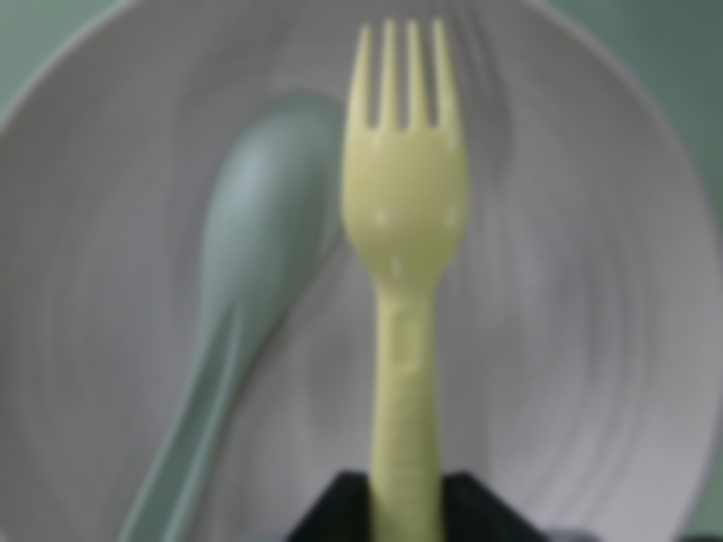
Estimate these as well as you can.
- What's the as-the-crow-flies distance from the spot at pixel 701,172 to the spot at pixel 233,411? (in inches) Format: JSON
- {"estimate_in": 5.8}
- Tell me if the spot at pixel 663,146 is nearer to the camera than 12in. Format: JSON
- {"estimate": true}
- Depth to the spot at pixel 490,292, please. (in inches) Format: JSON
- {"estimate_in": 6.9}
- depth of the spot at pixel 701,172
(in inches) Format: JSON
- {"estimate_in": 6.9}
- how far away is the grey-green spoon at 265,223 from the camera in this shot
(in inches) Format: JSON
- {"estimate_in": 6.3}
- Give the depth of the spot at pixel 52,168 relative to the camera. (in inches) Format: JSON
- {"estimate_in": 6.3}
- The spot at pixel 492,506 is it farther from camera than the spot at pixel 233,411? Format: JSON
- {"estimate": false}
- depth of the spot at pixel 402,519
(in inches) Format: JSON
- {"estimate_in": 5.7}
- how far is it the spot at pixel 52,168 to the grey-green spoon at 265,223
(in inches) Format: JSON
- {"estimate_in": 2.3}
